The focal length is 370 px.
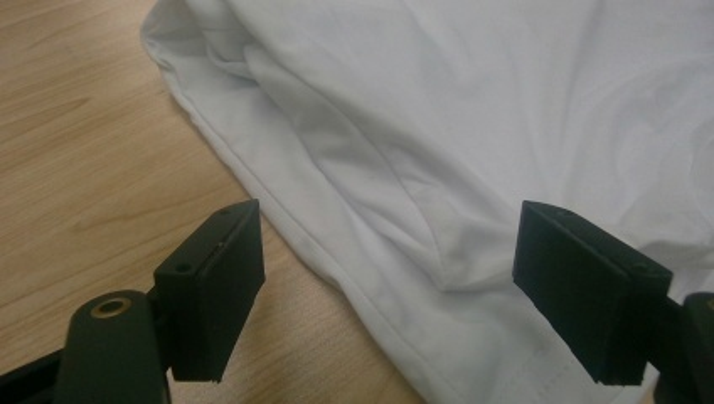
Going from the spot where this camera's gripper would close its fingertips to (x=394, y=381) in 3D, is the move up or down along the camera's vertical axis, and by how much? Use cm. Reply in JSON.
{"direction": "down", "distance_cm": 4.3}

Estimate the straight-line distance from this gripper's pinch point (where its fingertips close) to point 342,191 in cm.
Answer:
2.0

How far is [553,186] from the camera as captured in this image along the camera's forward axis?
0.133 m

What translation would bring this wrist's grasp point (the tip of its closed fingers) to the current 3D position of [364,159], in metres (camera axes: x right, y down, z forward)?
(-0.007, -0.023, 0.015)

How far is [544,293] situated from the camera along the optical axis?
0.085 metres

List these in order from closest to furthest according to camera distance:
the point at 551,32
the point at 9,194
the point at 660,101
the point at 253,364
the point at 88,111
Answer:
the point at 253,364 → the point at 9,194 → the point at 88,111 → the point at 660,101 → the point at 551,32

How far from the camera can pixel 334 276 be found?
0.113 metres

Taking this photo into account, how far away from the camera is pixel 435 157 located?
123 mm

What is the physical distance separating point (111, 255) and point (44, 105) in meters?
0.081

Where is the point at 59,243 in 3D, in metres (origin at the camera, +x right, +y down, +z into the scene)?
(-0.098, 0.013, 0.119)

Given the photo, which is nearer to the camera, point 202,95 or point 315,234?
point 315,234

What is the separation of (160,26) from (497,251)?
167 millimetres

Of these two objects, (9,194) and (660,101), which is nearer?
(9,194)

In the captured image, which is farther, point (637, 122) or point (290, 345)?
point (637, 122)

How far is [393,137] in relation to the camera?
125 mm

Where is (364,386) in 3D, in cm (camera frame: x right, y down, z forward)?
(0.2, 5.2, 10.4)

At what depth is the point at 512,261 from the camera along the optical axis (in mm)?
105

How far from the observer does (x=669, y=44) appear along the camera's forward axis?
19.6 centimetres

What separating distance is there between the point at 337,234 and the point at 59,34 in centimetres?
17.3

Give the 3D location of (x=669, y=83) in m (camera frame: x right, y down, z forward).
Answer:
(0.154, -0.059, 0.179)

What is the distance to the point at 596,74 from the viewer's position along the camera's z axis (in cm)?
17.9

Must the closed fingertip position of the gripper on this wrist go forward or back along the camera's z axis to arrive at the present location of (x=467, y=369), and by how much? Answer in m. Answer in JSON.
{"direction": "back", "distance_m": 0.024}

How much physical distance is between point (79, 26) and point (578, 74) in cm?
24.3

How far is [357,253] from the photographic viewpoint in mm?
104

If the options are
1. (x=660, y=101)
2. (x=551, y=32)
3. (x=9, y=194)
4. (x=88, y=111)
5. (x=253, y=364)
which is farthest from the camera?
(x=551, y=32)

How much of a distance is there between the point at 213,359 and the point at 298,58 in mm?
108

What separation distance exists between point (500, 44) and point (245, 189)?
145 millimetres
